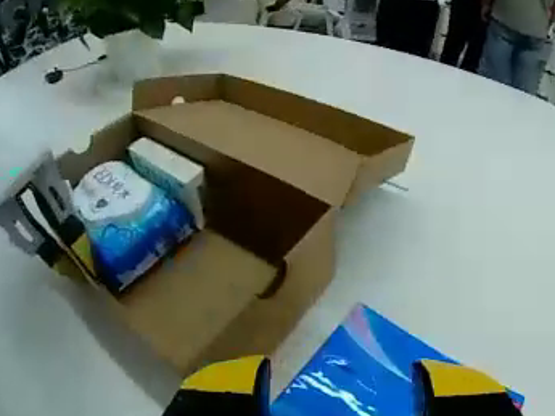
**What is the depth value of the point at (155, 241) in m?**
~0.302m

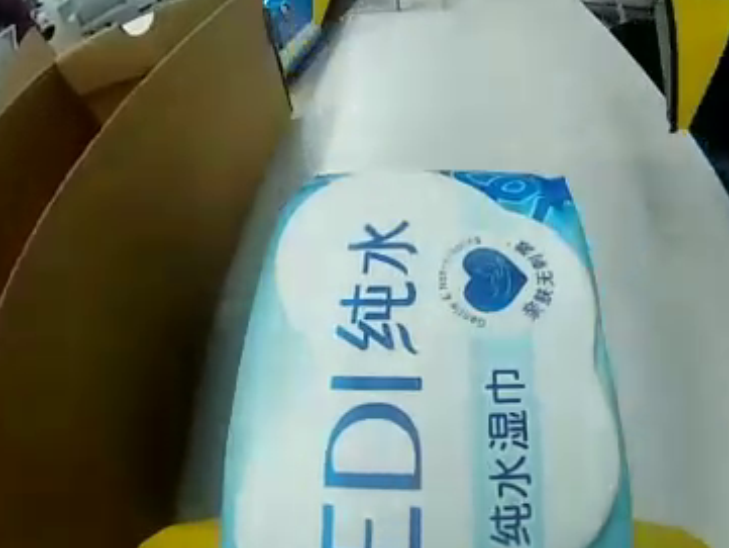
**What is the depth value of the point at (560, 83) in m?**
~0.248m

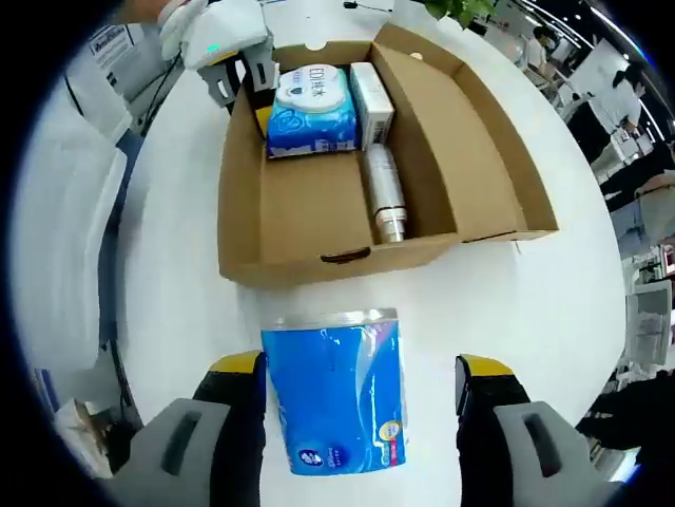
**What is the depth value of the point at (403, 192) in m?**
~0.208m

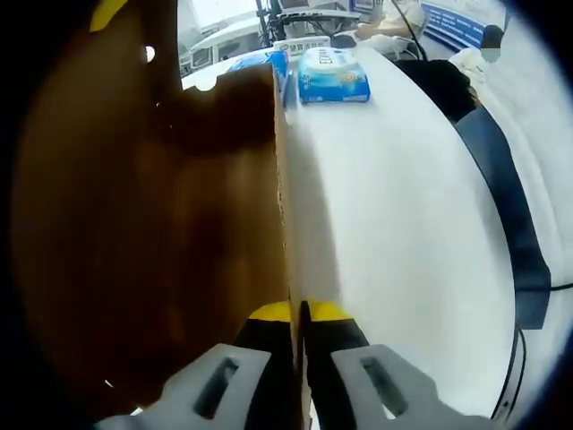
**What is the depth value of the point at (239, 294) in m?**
~0.149m

